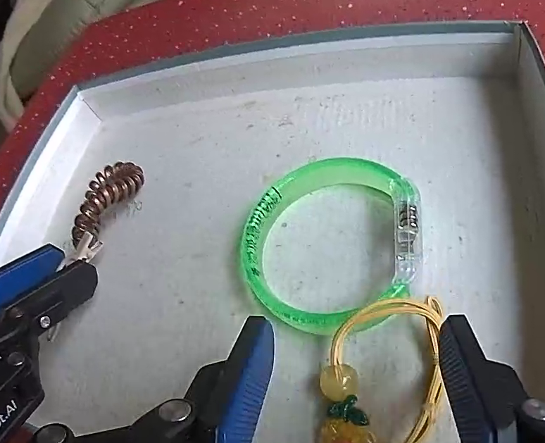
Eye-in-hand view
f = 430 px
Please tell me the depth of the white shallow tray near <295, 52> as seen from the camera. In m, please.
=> 0.223 metres
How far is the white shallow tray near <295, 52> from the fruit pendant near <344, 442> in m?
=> 0.190 metres
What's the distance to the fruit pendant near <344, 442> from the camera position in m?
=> 0.126 metres
